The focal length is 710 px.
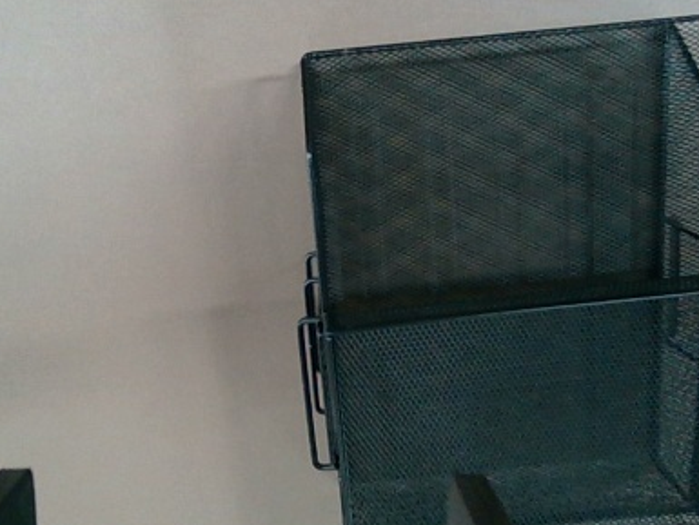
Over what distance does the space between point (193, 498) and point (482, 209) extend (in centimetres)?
30.7

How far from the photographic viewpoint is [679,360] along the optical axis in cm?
50.3

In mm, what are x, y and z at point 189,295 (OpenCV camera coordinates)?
(-114, 23, 496)

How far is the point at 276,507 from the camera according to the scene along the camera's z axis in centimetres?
54.6

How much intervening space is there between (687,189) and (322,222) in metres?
0.245

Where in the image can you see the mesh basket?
(543,342)

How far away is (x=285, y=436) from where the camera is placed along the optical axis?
530mm

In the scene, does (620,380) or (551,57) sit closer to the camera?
(551,57)

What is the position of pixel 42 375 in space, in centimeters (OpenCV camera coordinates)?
(-22.6, 8.3, 50.3)

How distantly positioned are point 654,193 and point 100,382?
1.362 ft

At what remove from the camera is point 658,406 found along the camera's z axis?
52.7 cm

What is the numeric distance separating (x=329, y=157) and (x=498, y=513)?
1.188 feet

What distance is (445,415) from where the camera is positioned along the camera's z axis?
1.709ft

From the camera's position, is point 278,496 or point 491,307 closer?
point 491,307

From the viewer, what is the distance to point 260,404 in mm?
521

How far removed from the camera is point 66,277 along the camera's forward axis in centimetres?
48.5

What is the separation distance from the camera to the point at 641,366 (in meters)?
0.520
